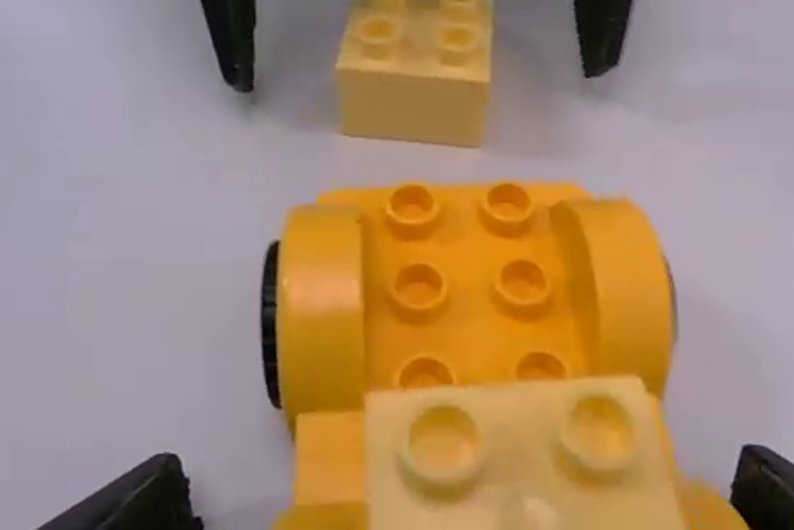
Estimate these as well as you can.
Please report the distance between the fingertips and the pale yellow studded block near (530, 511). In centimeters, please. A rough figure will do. 3 cm
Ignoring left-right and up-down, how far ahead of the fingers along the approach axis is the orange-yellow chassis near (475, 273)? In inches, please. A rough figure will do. 1 in
